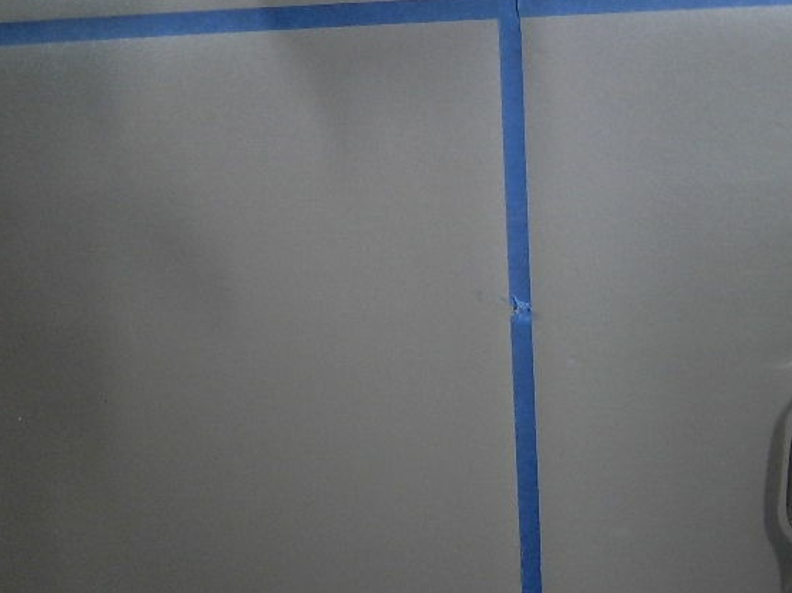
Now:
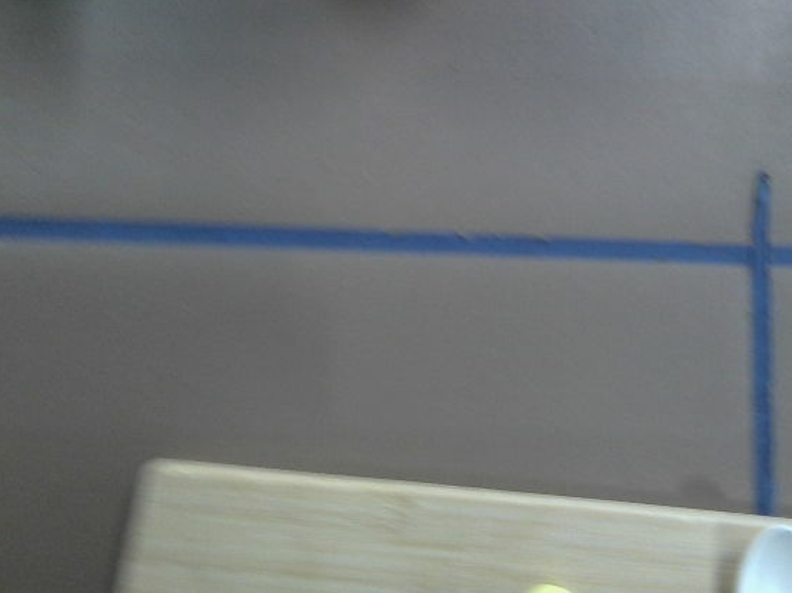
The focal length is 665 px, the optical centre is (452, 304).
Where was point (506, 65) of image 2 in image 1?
out of view
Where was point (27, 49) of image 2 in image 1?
out of view
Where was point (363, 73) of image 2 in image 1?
out of view
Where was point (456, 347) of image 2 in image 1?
out of view
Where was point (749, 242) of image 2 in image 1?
out of view
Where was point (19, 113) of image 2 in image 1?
out of view
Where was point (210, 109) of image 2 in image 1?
out of view
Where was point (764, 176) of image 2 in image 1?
out of view
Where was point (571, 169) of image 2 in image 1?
out of view
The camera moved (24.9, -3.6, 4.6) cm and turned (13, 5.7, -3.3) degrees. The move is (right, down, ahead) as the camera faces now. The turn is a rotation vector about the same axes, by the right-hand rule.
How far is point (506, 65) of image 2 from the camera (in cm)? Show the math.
Same point in image 1: out of view, so can't triangulate
Depth by eye ≈ 30.9 cm
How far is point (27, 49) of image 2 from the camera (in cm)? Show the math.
Same point in image 1: out of view, so can't triangulate
Depth by eye ≈ 28.8 cm
